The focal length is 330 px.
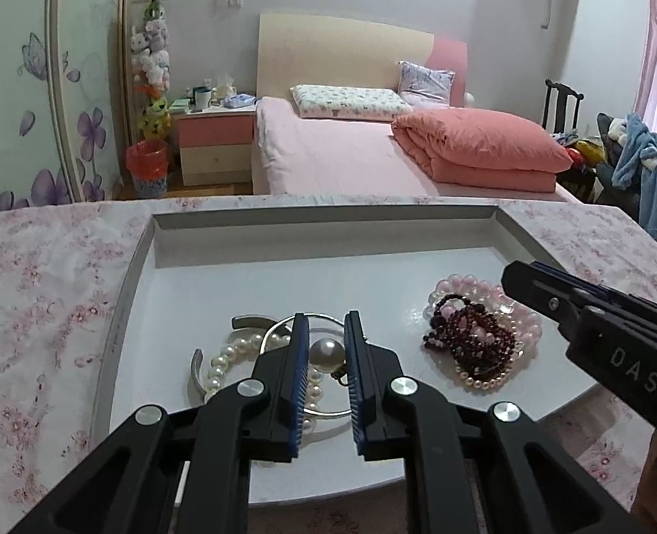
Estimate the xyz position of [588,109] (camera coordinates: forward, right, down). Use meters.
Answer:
(1.970, 2.242, -1.285)

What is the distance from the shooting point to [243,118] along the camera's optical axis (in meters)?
1.68

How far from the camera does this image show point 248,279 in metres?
0.24

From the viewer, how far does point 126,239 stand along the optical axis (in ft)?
0.86

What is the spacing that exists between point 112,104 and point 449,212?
2.05 meters

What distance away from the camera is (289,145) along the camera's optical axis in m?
1.32

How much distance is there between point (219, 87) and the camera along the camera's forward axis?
1733 millimetres

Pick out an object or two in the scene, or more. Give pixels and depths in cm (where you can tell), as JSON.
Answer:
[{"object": "white tray", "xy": [148, 244], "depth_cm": 22.3}, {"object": "pearl strands", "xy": [224, 364]}]

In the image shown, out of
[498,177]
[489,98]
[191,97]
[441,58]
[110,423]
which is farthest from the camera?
[489,98]

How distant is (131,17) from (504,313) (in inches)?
88.37

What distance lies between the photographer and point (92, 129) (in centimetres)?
129.4

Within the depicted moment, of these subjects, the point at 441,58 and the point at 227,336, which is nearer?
the point at 227,336

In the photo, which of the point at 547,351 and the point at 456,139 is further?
the point at 456,139

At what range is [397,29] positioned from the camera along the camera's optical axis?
5.784ft

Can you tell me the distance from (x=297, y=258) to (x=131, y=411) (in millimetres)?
168

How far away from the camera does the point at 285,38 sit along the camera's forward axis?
1679 mm

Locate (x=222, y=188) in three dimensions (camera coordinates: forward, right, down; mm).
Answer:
(1872, -628, -455)

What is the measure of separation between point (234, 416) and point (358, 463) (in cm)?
10.6
